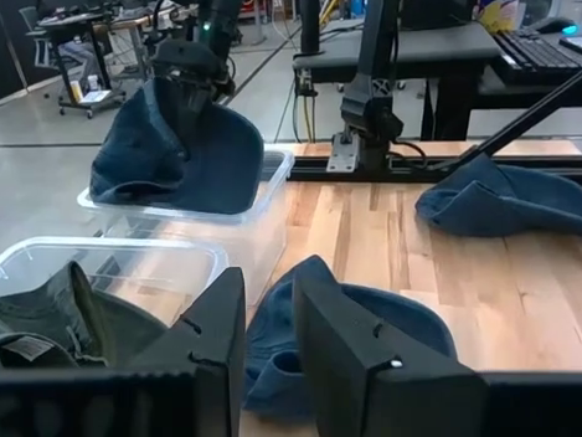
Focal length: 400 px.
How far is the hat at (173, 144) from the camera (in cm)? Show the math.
Physical size ≈ 20.0 cm
Edges: (106, 138), (263, 152)
Apparent size = √((263 − 106)² + (152 − 138)²) = 158 px
Depth = focal length × physical size / apparent size = 400 × 20.0 / 158 = 50.6 cm
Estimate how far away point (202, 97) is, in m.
0.480
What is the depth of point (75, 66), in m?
4.880
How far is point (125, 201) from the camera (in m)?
0.497
